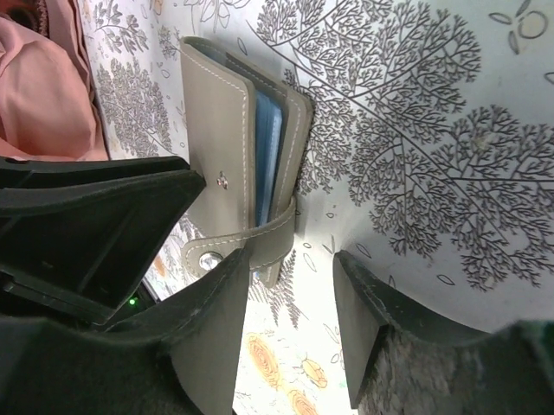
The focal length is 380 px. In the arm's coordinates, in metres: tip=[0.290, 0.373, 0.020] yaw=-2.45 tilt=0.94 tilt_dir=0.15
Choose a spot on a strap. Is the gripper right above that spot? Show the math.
Strap: pixel (267, 239)
Going straight down, the gripper lands at: (322, 243)
Offset right in the image ≈ -0.011 m
Offset up in the image ≈ 0.004 m
Image right, in the arm's axes = (cos(yaw), sin(yaw)) = (cos(-2.45), sin(-2.45)) = (-0.770, -0.638)
Image up, in the arm's axes = (-sin(yaw), cos(yaw)) = (0.638, -0.770)
Move = offset right × image right + offset up × image up = -0.011 × (-0.770, -0.638) + 0.004 × (0.638, -0.770) = (0.011, 0.004) m
Goal = tip + move = (0.290, 0.373) + (0.011, 0.004) = (0.301, 0.377) m
Distance to move = √(0.011² + 0.004²) = 0.012 m
Lined up (within 0.02 m)? 0.012 < 0.02, so yes
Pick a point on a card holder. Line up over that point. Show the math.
Card holder: pixel (224, 81)
Going straight down, the gripper lands at: (322, 243)
Offset right in the image ≈ -0.035 m
Offset up in the image ≈ 0.064 m
Image right, in the arm's axes = (cos(yaw), sin(yaw)) = (cos(-2.45), sin(-2.45)) = (-0.770, -0.638)
Image up, in the arm's axes = (-sin(yaw), cos(yaw)) = (0.638, -0.770)
Move = offset right × image right + offset up × image up = -0.035 × (-0.770, -0.638) + 0.064 × (0.638, -0.770) = (0.068, -0.027) m
Goal = tip + move = (0.290, 0.373) + (0.068, -0.027) = (0.358, 0.346) m
Distance to move = √(0.068² + (-0.027)²) = 0.073 m
Lined up to begin with (within 0.02 m)? 0.073 ≥ 0.02, so no
